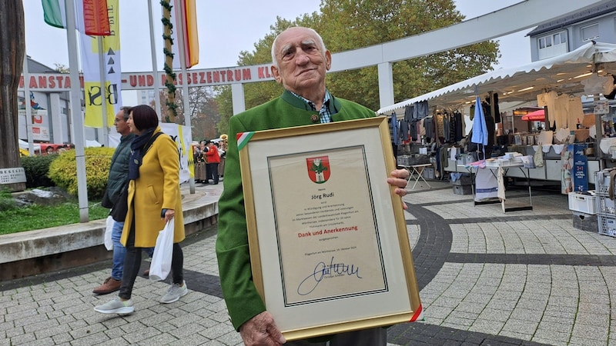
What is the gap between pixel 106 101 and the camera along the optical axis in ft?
38.0

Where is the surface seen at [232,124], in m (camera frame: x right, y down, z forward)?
(-0.31, -0.20, 1.61)

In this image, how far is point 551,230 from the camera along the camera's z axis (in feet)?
19.5

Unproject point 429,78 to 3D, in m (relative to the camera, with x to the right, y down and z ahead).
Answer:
(7.32, -5.69, 23.94)

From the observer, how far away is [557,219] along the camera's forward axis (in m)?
6.70

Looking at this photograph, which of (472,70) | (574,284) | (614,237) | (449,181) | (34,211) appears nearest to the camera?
(574,284)

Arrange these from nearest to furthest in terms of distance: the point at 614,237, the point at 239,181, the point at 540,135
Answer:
the point at 239,181 → the point at 614,237 → the point at 540,135

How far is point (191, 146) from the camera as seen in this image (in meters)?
9.62

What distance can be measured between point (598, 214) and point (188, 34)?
9.89 m

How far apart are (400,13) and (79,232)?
22.5 metres

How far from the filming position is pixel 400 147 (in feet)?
56.7

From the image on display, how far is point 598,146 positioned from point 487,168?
1925mm

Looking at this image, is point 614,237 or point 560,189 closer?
point 614,237

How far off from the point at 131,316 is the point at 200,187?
39.1ft

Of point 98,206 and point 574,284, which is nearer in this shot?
point 574,284

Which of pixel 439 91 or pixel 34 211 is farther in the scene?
pixel 439 91

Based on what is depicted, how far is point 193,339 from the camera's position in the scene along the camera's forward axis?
3.12 m

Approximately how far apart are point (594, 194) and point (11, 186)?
1000cm

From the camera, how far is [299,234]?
1.37 meters

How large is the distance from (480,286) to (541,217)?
3.86 m

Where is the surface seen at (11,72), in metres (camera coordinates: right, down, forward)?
(-5.71, -1.94, 7.66)

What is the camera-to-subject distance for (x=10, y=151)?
7.57 m

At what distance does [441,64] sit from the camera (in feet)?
79.5
